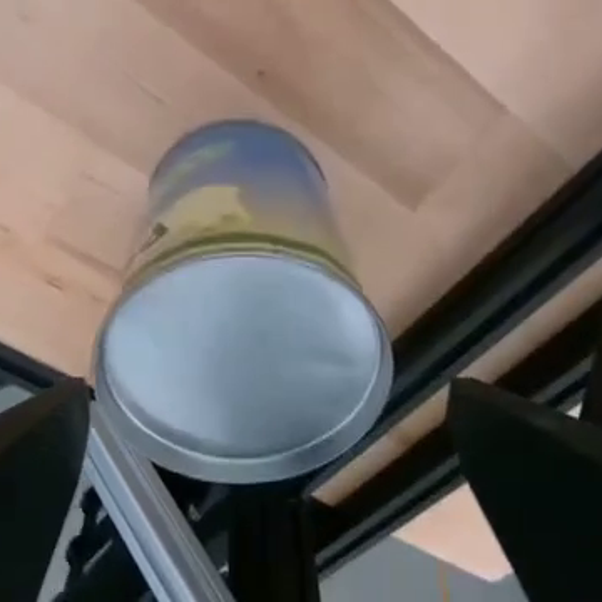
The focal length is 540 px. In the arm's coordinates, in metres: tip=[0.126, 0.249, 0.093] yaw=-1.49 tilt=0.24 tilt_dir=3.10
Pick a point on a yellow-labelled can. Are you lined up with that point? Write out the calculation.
Yellow-labelled can: pixel (238, 318)
Going straight down, the gripper lands at: (277, 377)
Offset right in the image ≈ -0.008 m
Offset up in the image ≈ 0.014 m
Image right, in the arm's axes = (cos(yaw), sin(yaw)) = (cos(-1.49), sin(-1.49)) = (0.081, -0.997)
Image up, in the arm's axes = (-sin(yaw), cos(yaw)) = (0.997, 0.081)
Move = offset right × image right + offset up × image up = -0.008 × (0.081, -0.997) + 0.014 × (0.997, 0.081) = (0.013, 0.009) m
Goal = tip + move = (0.126, 0.249) + (0.013, 0.009) = (0.139, 0.258) m
Distance to move = √(0.013² + 0.009²) = 0.016 m
Lined up (within 0.02 m)? 0.016 < 0.02, so yes
